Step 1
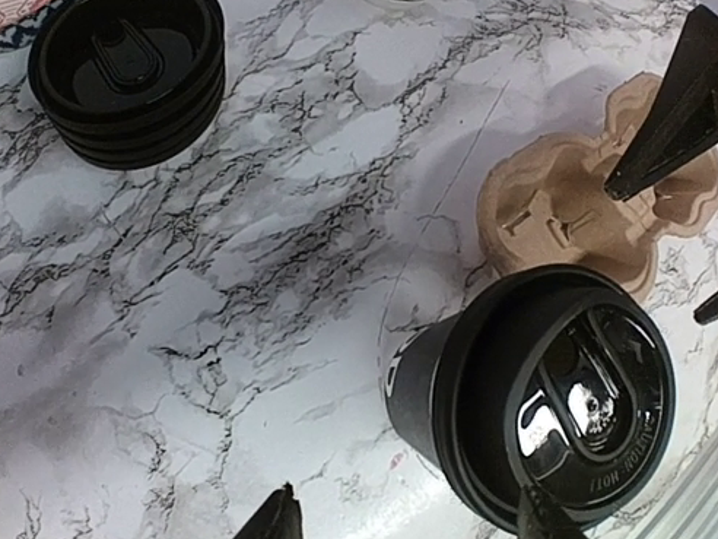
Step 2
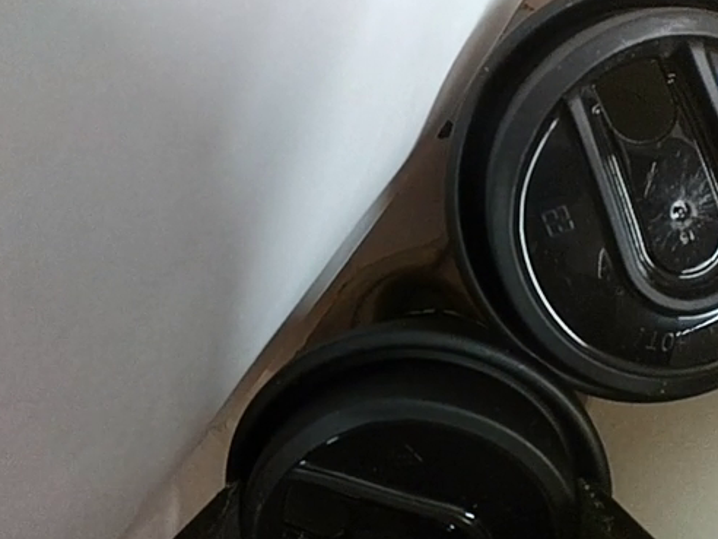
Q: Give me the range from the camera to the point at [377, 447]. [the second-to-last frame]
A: 23.1 centimetres
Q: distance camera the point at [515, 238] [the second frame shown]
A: 9.6 centimetres
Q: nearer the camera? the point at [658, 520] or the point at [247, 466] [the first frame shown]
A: The point at [247, 466]
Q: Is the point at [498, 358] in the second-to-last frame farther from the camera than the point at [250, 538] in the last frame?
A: Yep
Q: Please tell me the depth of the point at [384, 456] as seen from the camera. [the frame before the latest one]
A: 23.1 centimetres
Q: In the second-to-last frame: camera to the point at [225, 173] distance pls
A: 23.9 centimetres
